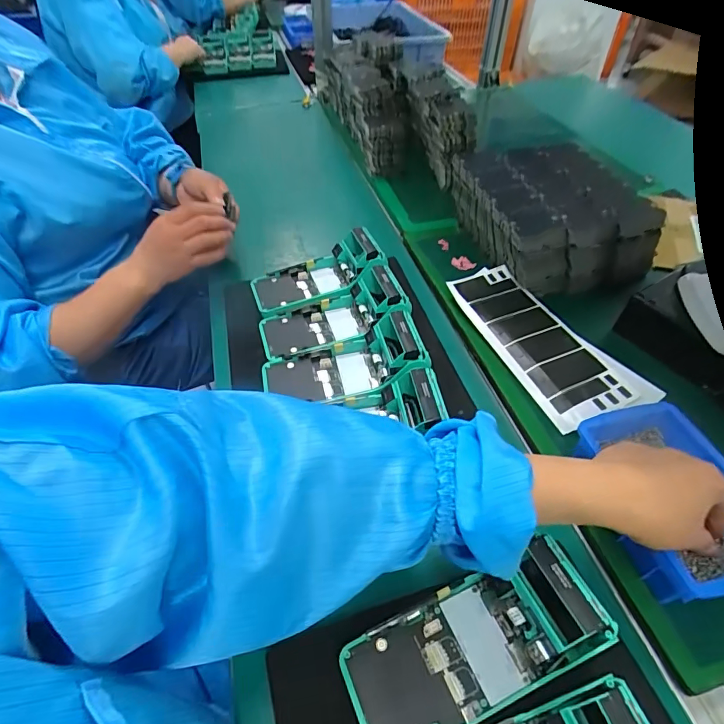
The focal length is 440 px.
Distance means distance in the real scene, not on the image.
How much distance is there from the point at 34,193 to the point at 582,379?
0.68m

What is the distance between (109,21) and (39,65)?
69.2 centimetres

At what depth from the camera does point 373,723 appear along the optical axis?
283 mm

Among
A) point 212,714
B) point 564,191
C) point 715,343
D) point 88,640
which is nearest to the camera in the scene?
point 88,640

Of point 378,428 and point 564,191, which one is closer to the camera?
point 378,428

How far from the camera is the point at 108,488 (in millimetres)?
197

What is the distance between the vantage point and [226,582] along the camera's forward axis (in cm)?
20.7

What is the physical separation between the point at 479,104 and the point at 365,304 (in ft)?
3.81

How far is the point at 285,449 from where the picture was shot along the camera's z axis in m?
0.25

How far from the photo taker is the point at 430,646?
313 millimetres

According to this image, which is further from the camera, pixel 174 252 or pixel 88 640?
pixel 174 252

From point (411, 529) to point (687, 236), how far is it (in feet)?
2.43

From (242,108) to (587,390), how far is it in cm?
109.5

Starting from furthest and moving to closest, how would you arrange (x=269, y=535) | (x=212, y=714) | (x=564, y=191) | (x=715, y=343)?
1. (x=564, y=191)
2. (x=715, y=343)
3. (x=212, y=714)
4. (x=269, y=535)

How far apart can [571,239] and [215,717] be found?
1.914 ft

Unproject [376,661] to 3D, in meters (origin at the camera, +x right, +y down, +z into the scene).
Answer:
(0.010, 0.207, 0.307)

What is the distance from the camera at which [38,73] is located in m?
0.62

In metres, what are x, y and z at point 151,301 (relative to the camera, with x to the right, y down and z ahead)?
(-0.358, -0.103, 0.755)

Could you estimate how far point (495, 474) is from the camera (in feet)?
0.86

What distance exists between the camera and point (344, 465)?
9.89 inches

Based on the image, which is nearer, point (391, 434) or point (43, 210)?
point (391, 434)

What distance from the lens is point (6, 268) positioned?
523 mm

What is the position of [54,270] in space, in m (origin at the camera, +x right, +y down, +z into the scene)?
(-0.424, -0.127, 0.611)
